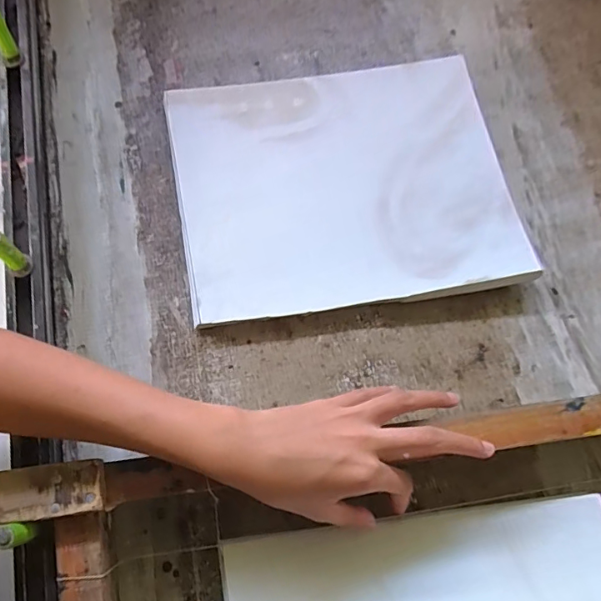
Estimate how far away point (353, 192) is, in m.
0.39
